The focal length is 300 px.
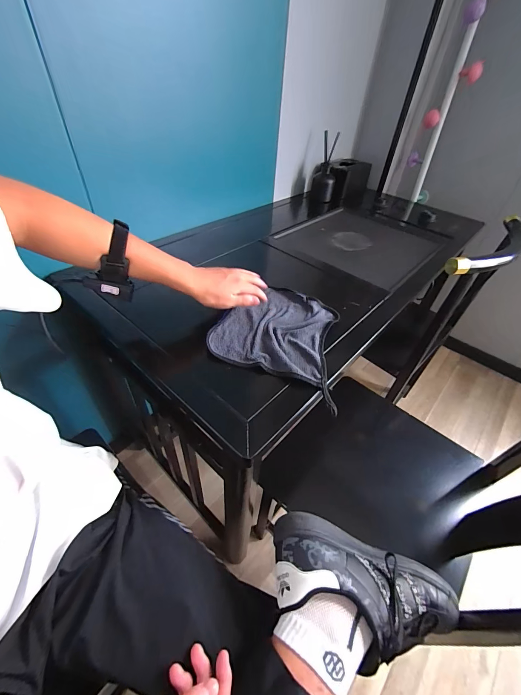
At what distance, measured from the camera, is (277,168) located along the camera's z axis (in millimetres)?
1379

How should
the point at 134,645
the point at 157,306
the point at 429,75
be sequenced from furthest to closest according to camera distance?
the point at 429,75 → the point at 157,306 → the point at 134,645

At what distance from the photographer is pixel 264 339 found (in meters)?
0.50

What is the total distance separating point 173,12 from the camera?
68.7cm

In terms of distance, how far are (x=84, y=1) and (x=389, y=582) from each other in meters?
1.30

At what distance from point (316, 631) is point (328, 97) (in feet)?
4.79

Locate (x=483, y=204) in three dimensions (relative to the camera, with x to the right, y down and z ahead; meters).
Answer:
(1.110, -0.710, 1.468)

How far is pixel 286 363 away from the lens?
0.45 metres

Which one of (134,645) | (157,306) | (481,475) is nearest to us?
(134,645)

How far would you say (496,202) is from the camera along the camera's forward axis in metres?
1.44

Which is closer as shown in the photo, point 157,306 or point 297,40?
point 157,306

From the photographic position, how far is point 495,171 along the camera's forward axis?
1.40m

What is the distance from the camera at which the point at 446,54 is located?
0.99 metres

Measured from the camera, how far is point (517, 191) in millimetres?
1381

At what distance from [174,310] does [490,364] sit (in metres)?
1.56

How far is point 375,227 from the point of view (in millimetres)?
958

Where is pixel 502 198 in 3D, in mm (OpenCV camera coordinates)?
(1169, -717, 1424)

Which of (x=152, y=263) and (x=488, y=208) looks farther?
(x=488, y=208)

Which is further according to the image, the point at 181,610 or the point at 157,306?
the point at 157,306

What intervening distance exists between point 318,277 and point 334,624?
626 millimetres

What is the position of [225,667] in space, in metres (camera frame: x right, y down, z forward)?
(-0.036, 0.328, 0.302)

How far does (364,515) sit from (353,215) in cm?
89.7

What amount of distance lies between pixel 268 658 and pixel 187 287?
46.7 centimetres
